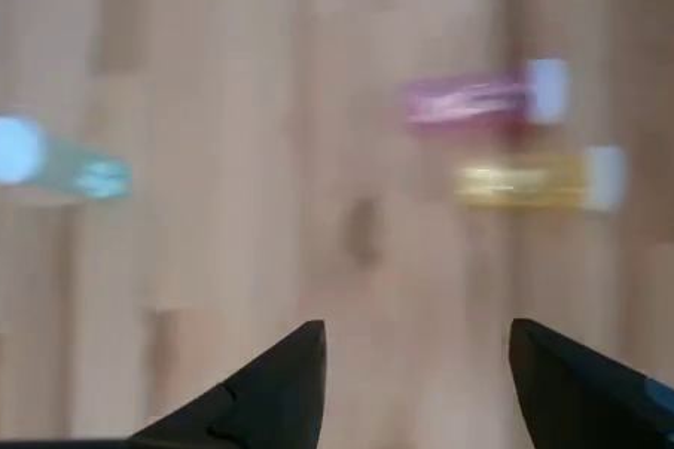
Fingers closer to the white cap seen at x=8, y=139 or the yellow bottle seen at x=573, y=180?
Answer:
The yellow bottle.
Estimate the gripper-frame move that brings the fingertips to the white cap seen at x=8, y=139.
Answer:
Left 16.3 cm, then up 3.2 cm, then forward 10.3 cm.
